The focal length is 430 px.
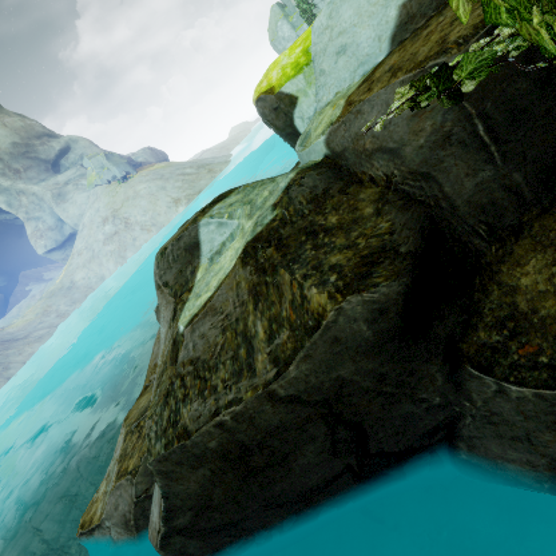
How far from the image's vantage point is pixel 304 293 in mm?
2947

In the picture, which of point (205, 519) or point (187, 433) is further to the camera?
point (205, 519)

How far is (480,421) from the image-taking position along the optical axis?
8.42 ft

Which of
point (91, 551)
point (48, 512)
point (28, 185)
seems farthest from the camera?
point (28, 185)

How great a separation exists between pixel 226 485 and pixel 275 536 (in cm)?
80

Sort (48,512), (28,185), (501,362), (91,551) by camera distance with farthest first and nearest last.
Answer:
(28,185)
(48,512)
(91,551)
(501,362)

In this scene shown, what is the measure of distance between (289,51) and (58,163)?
62.0m

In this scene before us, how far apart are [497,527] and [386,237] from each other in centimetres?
207

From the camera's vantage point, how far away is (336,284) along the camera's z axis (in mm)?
2770

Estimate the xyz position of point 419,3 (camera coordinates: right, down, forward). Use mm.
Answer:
(1304, -2543, 3587)

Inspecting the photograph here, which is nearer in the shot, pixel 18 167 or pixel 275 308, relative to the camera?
pixel 275 308

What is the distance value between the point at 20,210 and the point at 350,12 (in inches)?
2481

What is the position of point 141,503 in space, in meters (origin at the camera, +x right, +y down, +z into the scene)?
(-1.41, 2.37, 5.07)

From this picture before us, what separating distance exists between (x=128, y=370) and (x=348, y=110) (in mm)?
29807

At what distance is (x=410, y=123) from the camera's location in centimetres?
299

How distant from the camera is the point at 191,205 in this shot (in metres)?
44.7

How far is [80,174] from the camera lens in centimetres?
5615

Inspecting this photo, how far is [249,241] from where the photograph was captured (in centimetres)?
382

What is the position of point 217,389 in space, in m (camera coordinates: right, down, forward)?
(-0.42, 0.80, 3.30)

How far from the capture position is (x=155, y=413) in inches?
144

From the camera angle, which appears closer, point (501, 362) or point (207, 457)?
point (501, 362)

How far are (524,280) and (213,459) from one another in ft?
8.17

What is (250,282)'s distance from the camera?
3.53 meters
